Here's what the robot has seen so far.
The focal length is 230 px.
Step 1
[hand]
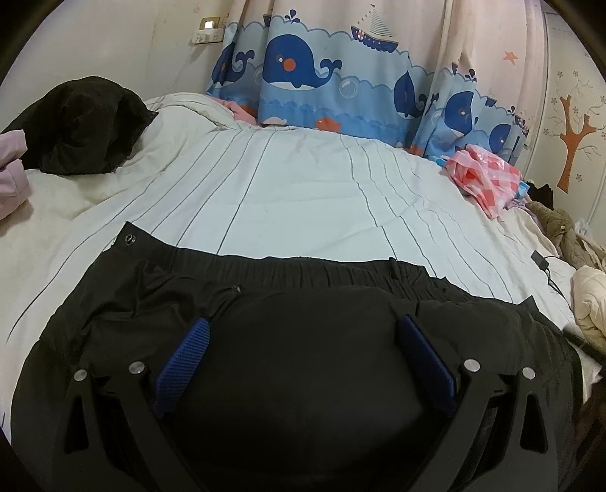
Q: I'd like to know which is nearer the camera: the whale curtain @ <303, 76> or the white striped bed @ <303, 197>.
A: white striped bed
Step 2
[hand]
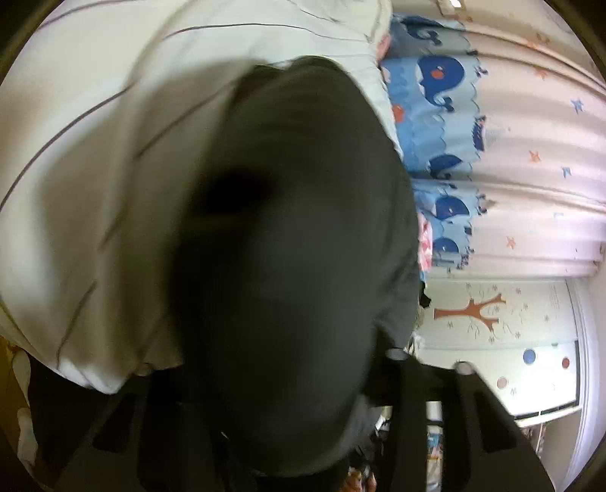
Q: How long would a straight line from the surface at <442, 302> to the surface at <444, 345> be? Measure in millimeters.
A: 360
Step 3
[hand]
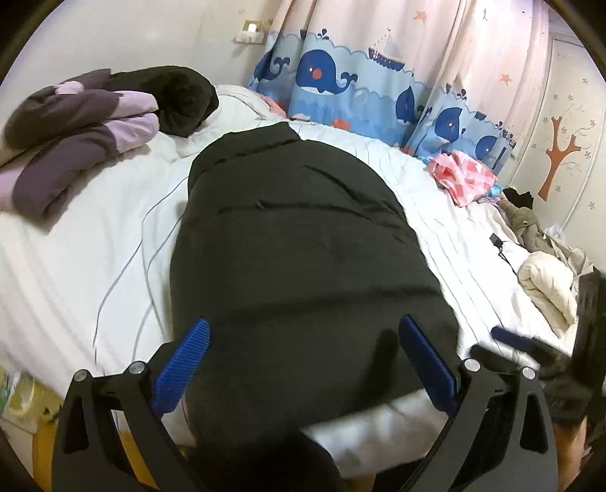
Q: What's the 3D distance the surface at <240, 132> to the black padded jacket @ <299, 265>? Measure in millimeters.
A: 239
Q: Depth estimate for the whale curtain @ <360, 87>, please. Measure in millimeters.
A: 904
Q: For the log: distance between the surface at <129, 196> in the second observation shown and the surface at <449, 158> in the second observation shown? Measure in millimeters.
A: 1323
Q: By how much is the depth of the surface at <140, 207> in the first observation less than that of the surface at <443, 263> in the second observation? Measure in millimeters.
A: 1190
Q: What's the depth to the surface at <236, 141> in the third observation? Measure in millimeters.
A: 272
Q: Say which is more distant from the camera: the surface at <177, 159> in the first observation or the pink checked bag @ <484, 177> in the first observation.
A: pink checked bag @ <484, 177> in the first observation
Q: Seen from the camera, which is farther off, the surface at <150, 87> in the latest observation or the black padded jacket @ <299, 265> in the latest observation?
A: surface at <150, 87> in the latest observation
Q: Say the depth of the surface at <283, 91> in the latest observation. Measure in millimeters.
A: 955
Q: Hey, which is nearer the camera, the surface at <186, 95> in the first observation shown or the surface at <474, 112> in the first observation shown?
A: surface at <186, 95> in the first observation shown
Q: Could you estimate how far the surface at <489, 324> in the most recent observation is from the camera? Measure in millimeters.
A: 327
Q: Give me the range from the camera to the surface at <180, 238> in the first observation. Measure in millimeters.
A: 286
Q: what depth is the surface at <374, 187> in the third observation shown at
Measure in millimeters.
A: 251
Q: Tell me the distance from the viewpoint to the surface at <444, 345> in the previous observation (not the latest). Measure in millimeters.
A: 1388
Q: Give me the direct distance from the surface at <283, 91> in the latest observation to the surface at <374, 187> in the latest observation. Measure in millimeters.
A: 1034
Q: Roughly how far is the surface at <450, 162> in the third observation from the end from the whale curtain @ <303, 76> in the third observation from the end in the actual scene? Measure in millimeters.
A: 616
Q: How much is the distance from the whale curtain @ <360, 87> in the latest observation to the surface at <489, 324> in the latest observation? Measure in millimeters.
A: 1113
